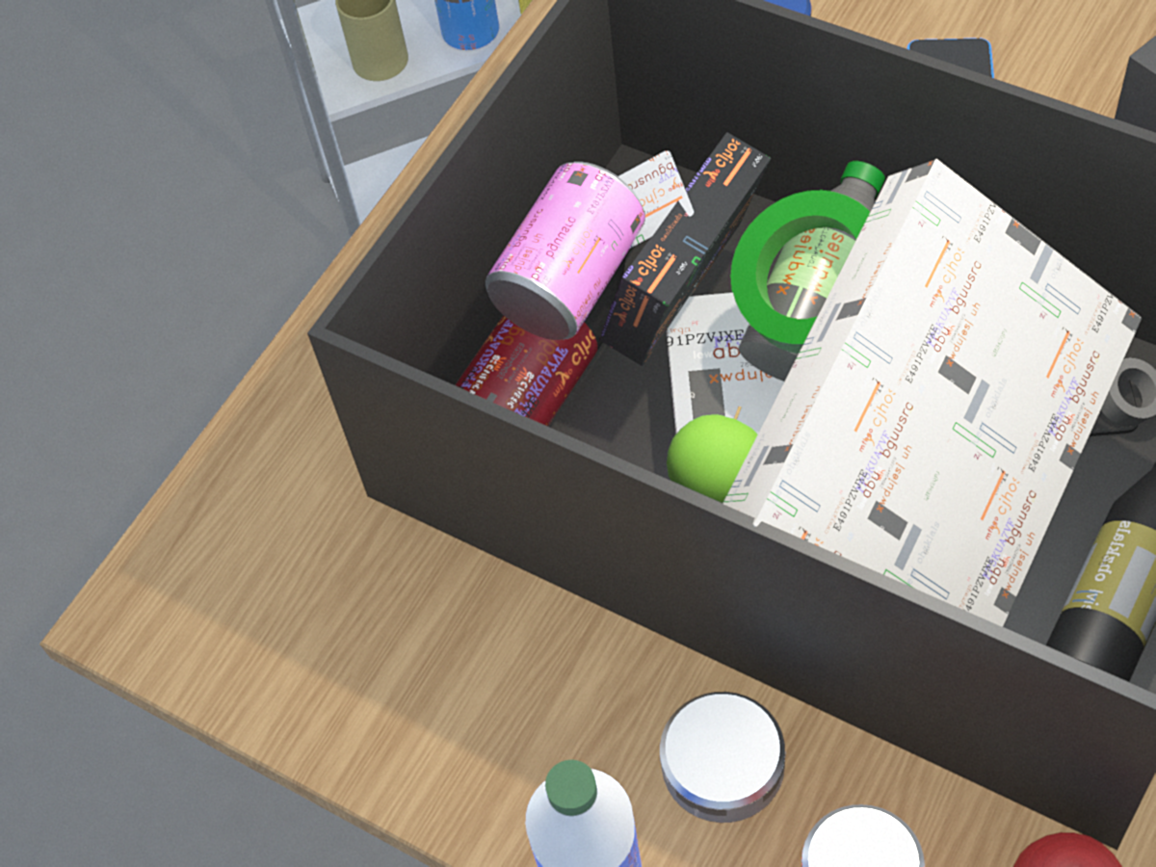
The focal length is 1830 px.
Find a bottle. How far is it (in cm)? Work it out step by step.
Position in the image: (581, 820)
Edge pixels: (526, 813), (632, 813)
Apparent span = 632 - 526 = 106 px
Actual span ≈ 6.4 cm
Distance = focal length * actual span / apparent span = 1830 * 6.4 / 106 = 110.5 cm
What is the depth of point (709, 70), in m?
1.430
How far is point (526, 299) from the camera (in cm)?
127.2
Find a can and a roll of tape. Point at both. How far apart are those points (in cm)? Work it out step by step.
Can: pixel (565, 250), depth ≈ 126.5 cm
Roll of tape: pixel (1146, 389), depth ≈ 137.5 cm
Offset in the image plane ≈ 44.5 cm
Depth offset = 137.5 - 126.5 = 11.0 cm
Total distance = sqrt(offset in the image plane^2 + depth offset^2) = sqrt(44.5^2 + 11.0^2) = 45.8 cm
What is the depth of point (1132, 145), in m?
1.259
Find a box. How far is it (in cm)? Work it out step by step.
Position in the image: (683, 249)
Edge pixels: (613, 349), (752, 147)
Apparent span = sqrt((752 - 613)^2 + (349 - 147)^2) = 245 px
Actual span ≈ 18.3 cm
Distance = focal length * actual span / apparent span = 1830 * 18.3 / 245 = 136.7 cm
